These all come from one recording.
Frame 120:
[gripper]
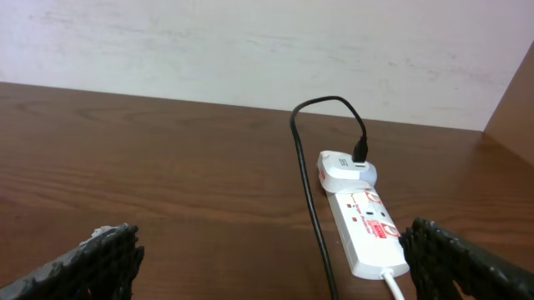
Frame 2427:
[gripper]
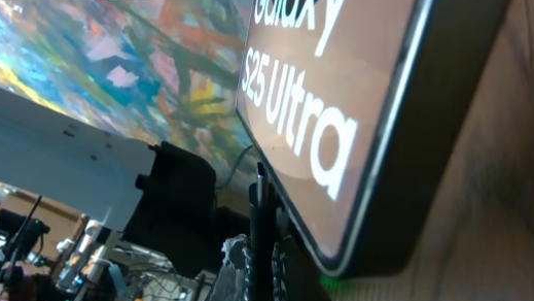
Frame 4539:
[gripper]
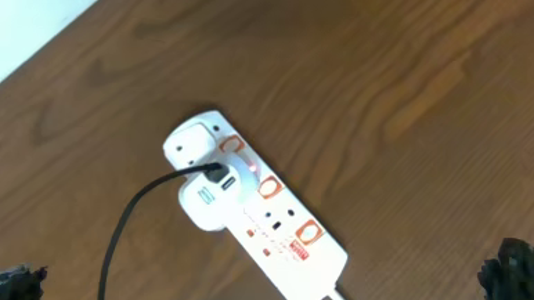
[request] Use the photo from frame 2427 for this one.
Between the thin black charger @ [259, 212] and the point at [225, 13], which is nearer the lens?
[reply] Pretty sure it's the thin black charger @ [259, 212].
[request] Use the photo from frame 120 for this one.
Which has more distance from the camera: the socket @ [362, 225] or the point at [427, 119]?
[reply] Probably the point at [427, 119].
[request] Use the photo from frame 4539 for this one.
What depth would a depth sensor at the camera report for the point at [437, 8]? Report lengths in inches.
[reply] About 18.4 in from the camera.
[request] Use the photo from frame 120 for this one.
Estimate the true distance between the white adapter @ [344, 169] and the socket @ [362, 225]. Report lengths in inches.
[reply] It's about 2.9 in.
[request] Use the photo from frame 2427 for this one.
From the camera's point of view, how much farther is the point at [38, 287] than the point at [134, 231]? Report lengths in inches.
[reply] That's about 34.1 in.
